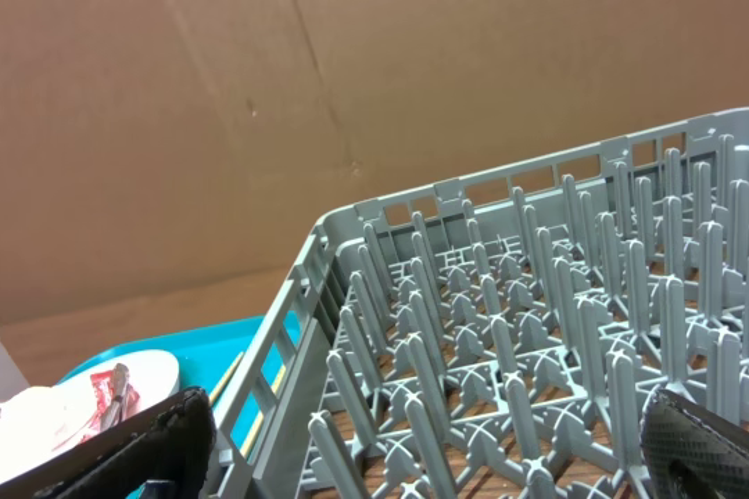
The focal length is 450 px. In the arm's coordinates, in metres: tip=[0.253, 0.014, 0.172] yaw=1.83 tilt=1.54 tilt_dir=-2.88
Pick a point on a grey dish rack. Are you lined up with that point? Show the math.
Grey dish rack: at (459, 330)
Where the gripper would land if it went straight down: below the image
Error right in the image ~ -0.013 m
Error up in the image ~ 0.237 m
Image right, in the arm's axes = (cos(yaw), sin(yaw)) = (cos(1.83), sin(1.83)) = (-0.256, 0.967)
Image up, in the arm's axes = (-sin(yaw), cos(yaw)) = (-0.967, -0.256)
Move = error right * image right + error up * image up = -0.013 * (-0.256, 0.967) + 0.237 * (-0.967, -0.256) = (-0.226, -0.073) m
Goal = tip + move = (0.253, 0.014) + (-0.226, -0.073) = (0.027, -0.059) m
Distance to move = sqrt((-0.226)**2 + (-0.073)**2) = 0.237 m
Lined up (within 0.02 m)? 0.237 >= 0.02, so no
